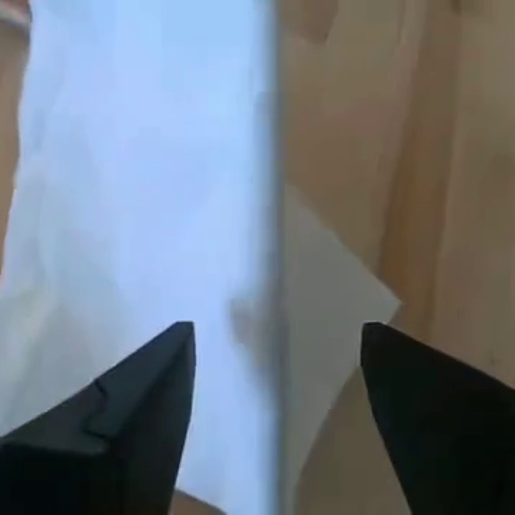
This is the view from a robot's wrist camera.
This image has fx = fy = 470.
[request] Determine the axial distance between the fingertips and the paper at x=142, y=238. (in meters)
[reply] 0.084 metres
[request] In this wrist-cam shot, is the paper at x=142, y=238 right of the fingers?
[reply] No
